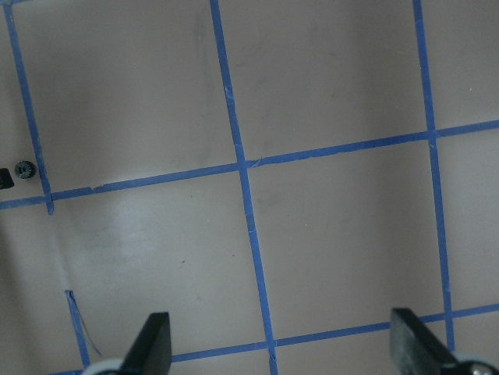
Estimate the vertical offset, in the end effector's frame, from the end-effector axis to the small bearing gear near 25,169. In inches, please. Count up as positive.
Answer:
+1.9
Forward gap along the gripper's pointing direction between gripper tips and the small bearing gear near 25,169, in inches?
Answer:
11.4
Exercise: find the lateral displacement from the fingertips to the small bearing gear near 25,169. In inches, please. Use signs: + is left.
Answer:
+11.4
